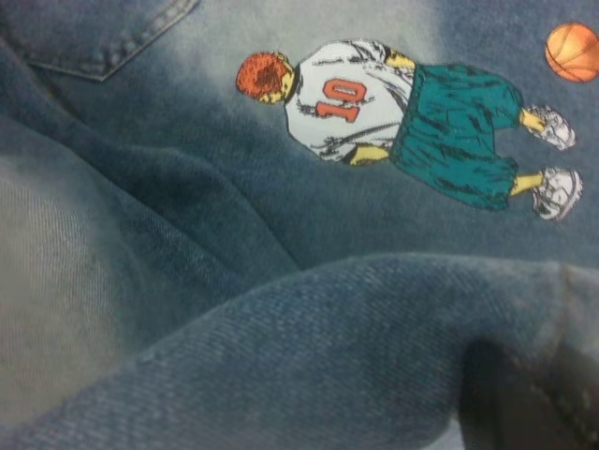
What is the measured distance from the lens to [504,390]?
102 mm

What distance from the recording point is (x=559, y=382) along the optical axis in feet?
0.374

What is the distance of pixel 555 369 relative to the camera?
11.6 cm
